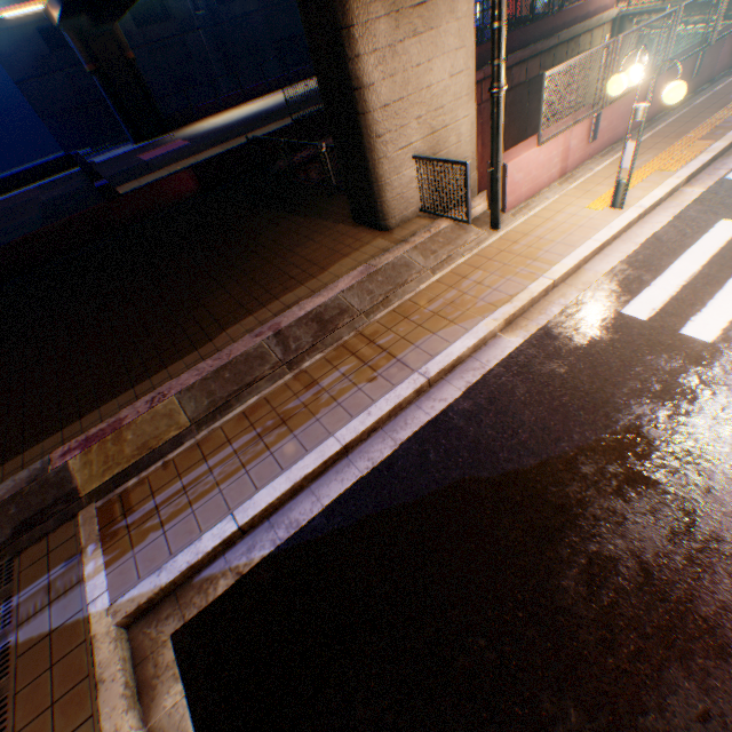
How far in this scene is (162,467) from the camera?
5043 millimetres

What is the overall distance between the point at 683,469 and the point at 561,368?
1696mm

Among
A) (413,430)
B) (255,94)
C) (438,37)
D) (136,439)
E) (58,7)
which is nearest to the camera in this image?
(413,430)

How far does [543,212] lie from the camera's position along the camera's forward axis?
755cm

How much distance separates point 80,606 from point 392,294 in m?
5.90

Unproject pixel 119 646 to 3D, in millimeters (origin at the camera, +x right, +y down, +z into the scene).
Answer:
(-2407, 2742, 3574)

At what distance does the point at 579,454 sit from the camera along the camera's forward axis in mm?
4070

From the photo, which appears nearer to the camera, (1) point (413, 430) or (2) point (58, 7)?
(1) point (413, 430)

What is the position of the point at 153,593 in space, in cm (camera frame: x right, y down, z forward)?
(-223, 239, 385)

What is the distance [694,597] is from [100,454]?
22.7ft

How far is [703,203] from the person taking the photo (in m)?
6.86

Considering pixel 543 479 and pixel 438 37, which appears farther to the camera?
pixel 438 37

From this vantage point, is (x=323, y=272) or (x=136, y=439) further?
(x=323, y=272)

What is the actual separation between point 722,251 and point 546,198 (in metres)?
3.26

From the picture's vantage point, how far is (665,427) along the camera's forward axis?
4066mm

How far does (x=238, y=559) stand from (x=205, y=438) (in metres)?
1.83

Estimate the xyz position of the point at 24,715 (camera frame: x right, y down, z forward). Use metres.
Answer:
(-3.11, 3.18, 3.33)

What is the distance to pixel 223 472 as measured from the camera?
474 centimetres

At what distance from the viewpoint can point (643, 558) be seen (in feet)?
10.8

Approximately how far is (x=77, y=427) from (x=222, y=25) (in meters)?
49.7

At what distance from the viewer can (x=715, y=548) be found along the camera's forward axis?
322cm

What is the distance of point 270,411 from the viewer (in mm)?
5328

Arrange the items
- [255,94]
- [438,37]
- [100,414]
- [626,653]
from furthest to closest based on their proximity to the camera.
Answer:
[255,94] > [438,37] > [100,414] > [626,653]
